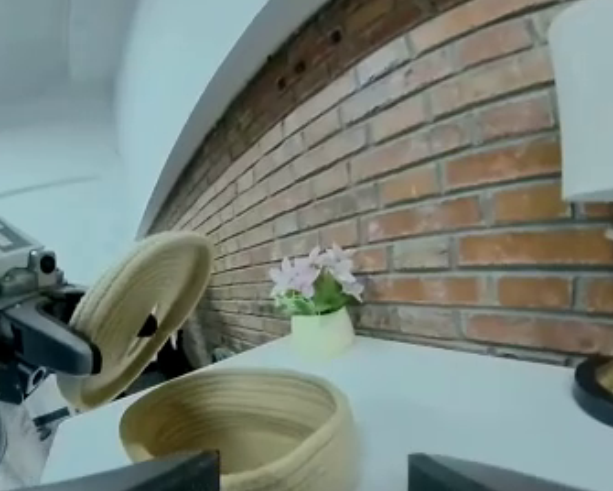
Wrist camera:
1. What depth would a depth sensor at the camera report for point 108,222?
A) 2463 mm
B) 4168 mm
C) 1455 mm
A
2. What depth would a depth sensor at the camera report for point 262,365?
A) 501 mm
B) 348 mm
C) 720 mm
A
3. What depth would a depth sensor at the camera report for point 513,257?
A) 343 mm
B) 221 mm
A
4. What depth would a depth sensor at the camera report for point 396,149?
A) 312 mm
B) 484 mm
B
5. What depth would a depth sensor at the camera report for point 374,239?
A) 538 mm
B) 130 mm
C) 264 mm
A
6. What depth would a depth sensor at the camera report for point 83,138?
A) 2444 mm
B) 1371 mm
A
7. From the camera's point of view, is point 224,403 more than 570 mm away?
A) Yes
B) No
B
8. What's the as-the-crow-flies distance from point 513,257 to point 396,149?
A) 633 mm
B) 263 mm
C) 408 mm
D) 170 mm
B
